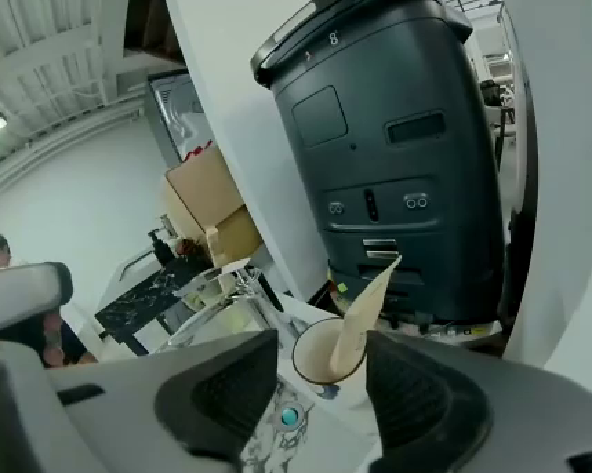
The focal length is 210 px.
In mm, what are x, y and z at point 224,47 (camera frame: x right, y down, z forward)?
(-290, -707, 603)

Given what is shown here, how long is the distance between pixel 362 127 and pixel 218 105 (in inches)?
20.43

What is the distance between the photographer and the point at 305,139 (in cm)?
54.0

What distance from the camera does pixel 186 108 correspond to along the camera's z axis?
129.4cm

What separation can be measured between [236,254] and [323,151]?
569mm

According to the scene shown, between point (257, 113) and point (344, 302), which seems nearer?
point (257, 113)

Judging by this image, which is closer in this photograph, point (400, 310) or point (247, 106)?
point (400, 310)

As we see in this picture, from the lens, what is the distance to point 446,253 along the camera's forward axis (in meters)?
0.43

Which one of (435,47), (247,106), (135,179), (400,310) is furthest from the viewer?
(135,179)

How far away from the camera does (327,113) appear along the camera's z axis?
17.67 inches

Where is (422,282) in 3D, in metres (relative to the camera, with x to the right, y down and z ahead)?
(0.349, 0.130, 0.509)

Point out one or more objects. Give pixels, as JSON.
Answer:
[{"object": "round cream cup", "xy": [311, 357]}]

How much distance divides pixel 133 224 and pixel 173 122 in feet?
6.11

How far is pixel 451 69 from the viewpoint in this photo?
25.9 centimetres

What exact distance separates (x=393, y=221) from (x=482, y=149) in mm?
260

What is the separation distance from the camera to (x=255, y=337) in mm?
92

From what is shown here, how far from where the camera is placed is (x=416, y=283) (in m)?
0.53

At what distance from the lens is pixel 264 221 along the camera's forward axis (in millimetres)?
794
